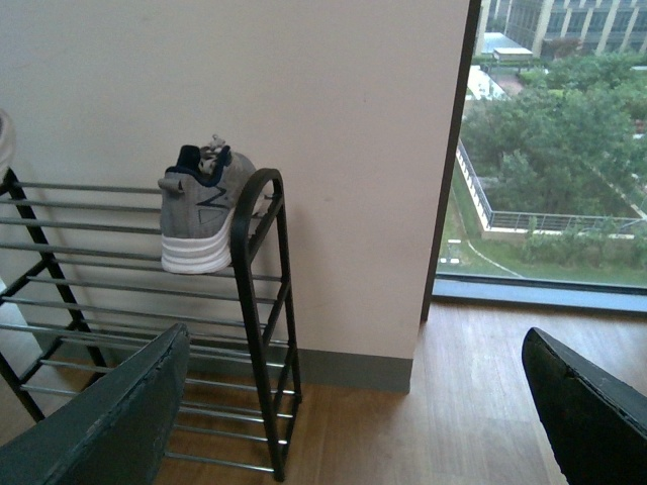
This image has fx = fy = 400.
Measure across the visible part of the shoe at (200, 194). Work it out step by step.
Real size ≈ 17.1 cm
Endpoints: (180, 273), (216, 136)
Size in pixels = sqrt((216 - 180)^2 + (273 - 136)^2) = 142 px
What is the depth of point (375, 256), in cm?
67.9
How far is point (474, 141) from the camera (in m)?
0.96
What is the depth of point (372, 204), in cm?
62.7
